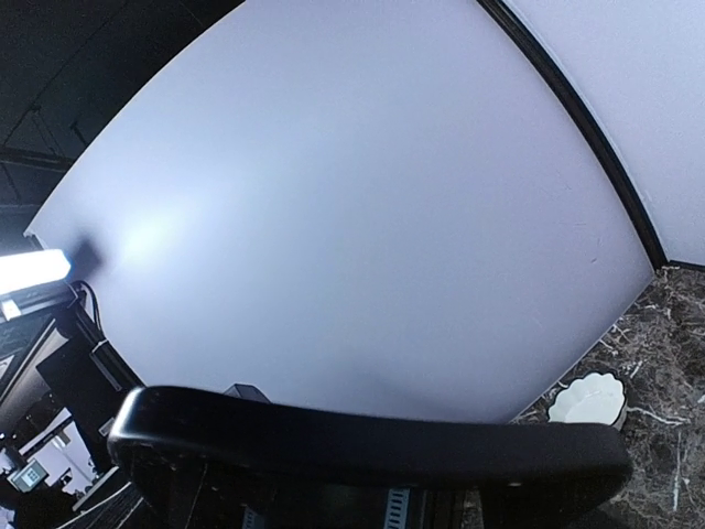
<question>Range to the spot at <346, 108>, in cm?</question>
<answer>60.9 cm</answer>
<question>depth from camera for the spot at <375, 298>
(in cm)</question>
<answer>64.6 cm</answer>
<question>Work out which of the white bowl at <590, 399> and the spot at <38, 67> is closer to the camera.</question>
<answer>The white bowl at <590, 399></answer>
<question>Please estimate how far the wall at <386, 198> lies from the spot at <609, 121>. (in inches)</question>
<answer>18.5 in</answer>
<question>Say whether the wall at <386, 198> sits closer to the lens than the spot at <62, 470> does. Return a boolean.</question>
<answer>True</answer>
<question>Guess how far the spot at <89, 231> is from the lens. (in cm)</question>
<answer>62.0 cm</answer>
